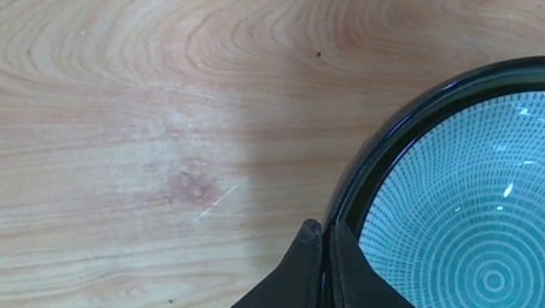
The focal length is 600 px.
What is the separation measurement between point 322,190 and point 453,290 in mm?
64

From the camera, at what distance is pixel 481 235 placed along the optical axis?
16.7 cm

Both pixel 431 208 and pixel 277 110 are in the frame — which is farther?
pixel 277 110

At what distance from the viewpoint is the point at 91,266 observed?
218 millimetres

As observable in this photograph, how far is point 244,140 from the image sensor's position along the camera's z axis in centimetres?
21.3

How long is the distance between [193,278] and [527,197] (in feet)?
0.39

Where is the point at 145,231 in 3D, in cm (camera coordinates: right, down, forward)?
(-4.5, 2.8, 21.6)

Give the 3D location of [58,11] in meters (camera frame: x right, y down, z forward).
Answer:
(-0.072, -0.048, 0.208)

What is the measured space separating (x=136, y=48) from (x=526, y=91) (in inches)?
5.06

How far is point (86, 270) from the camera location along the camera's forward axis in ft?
0.71

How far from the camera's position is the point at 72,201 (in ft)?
0.70

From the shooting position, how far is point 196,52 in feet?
0.69

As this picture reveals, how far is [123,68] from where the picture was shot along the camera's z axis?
8.27 inches

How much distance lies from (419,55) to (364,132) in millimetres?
34

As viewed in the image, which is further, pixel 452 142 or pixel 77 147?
pixel 77 147

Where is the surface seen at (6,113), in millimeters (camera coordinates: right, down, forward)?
(-90, -14, 211)

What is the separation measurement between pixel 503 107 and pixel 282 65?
0.08 meters

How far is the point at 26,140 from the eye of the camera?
0.21 metres

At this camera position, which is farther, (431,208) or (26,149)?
(26,149)

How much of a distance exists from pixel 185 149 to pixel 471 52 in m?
0.11

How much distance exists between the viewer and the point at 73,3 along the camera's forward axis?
8.17 inches
